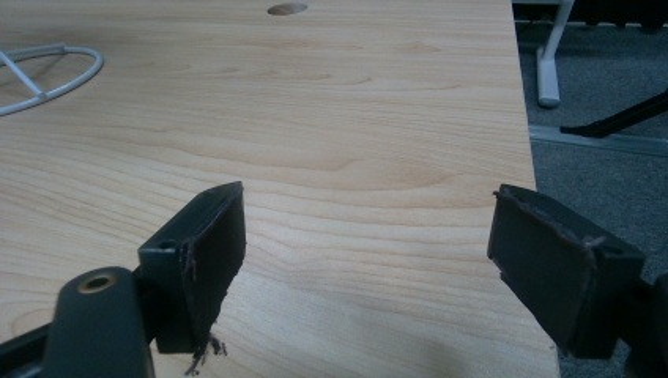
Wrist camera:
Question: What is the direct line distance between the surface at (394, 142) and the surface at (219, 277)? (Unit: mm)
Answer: 146 mm

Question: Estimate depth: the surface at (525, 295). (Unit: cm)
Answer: 8.1 cm

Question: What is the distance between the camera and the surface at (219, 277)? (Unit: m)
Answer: 0.081 m

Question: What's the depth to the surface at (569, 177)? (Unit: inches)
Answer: 39.0 in

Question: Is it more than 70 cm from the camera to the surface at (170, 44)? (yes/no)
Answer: no

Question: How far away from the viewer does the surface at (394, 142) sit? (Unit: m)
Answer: 0.203 m

